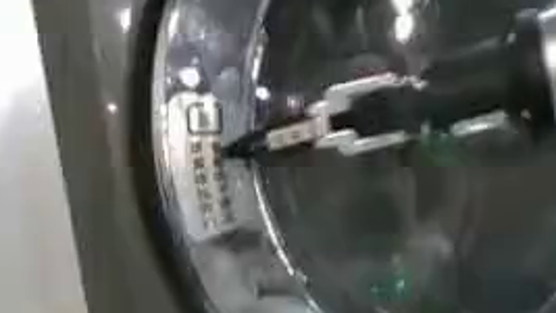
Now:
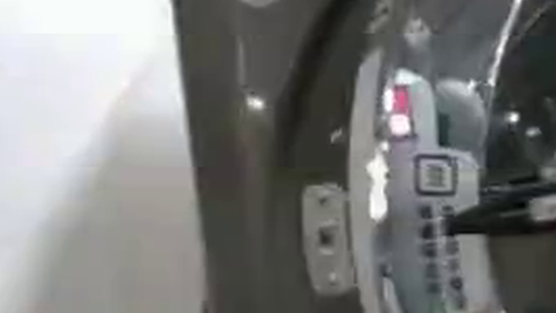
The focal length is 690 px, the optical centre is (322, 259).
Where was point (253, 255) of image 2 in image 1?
[112, 189]
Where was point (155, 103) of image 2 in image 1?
hidden
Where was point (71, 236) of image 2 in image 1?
out of view
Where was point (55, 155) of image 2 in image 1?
out of view
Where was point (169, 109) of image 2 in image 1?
hidden
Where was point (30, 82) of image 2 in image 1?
out of view
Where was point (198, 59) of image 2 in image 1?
out of view
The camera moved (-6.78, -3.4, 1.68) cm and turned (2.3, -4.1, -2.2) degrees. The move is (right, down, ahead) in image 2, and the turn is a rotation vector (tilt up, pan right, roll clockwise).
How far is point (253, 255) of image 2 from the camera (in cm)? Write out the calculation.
In image 1: (112, 189)
Lens distortion: small
Without the rotation = (112, 189) rotated by (-2.3, 4.1, 2.2) degrees = (168, 211)
Parallax in x = 168 - 253 = -85 px
Pixels from centre = 168 - 322 = -154 px
Depth = (focal length * move right - pixels from centre * move ahead) / parallax = (690 * (-6.78) - (-154) * 1.68) / (-85) = (-4678.2 - (-258.72)) / (-85) = -4419.48 / (-85) = 52.0 cm
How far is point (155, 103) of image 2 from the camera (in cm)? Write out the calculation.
In image 1: hidden, so can't triangulate
Depth ≈ 126.6 cm
